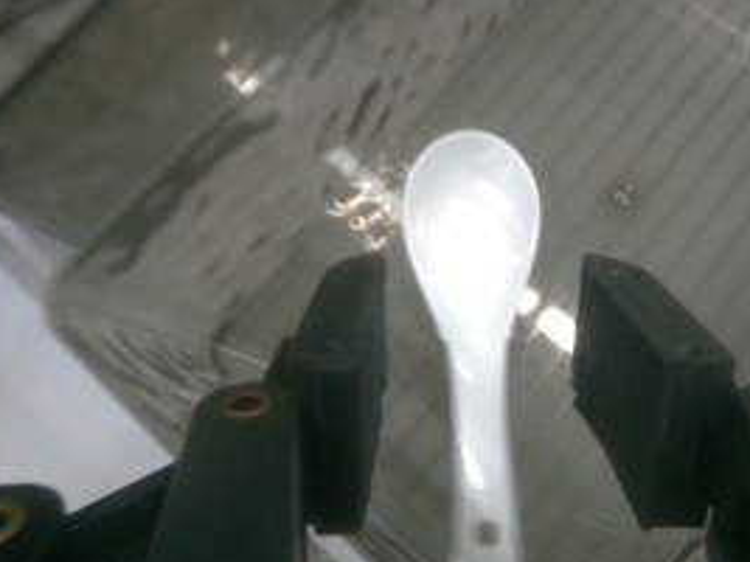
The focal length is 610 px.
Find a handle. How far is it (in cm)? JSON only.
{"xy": [487, 546], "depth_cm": 17.1}
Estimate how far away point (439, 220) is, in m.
0.18
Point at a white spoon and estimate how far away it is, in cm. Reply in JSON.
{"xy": [470, 198], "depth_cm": 18.3}
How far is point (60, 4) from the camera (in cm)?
24.2
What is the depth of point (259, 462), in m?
0.06
